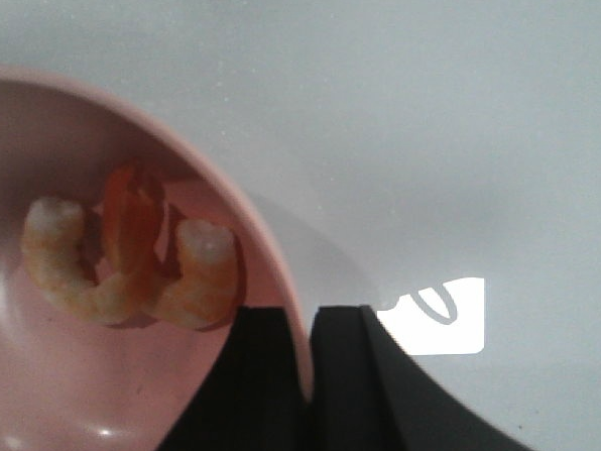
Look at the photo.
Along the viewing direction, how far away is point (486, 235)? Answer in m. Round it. 0.16 m
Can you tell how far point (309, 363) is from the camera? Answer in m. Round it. 0.09 m
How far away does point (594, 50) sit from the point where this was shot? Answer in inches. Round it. 6 in
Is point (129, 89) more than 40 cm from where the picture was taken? no
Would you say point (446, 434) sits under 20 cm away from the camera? yes
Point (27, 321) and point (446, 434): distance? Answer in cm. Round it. 15 cm
